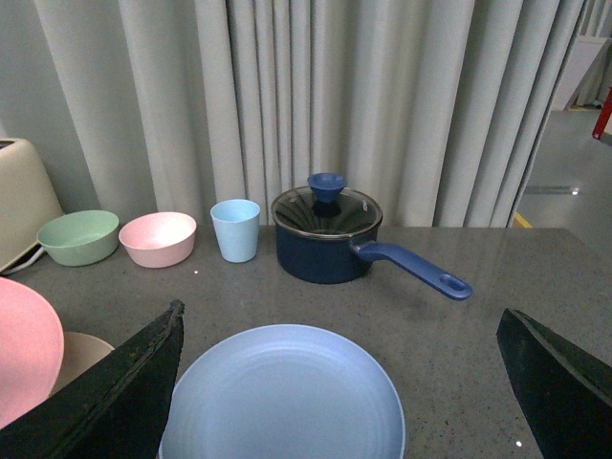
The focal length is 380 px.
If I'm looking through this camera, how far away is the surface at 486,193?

0.699 m.

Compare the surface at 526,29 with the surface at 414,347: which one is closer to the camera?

The surface at 414,347.

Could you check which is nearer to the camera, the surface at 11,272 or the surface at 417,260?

The surface at 417,260.

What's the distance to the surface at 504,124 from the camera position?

0.622 m.

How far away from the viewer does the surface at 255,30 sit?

0.550 m.

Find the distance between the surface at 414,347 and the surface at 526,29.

0.481 m.

